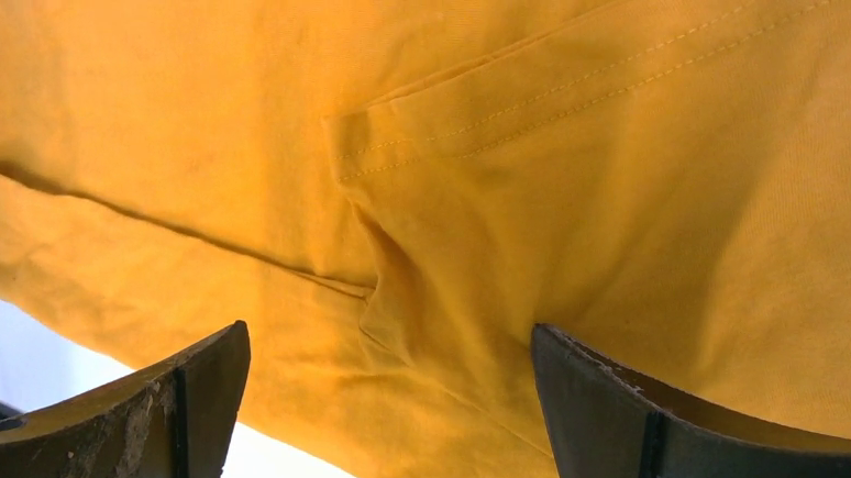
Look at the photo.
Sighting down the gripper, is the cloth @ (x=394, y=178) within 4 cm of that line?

Yes.

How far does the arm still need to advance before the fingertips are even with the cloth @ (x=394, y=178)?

4.2 cm along the approach axis.

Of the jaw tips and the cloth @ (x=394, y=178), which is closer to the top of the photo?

The cloth @ (x=394, y=178) is closer to the top edge than the jaw tips.

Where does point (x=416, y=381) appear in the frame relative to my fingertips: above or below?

In the frame, point (x=416, y=381) is below the fingertips.

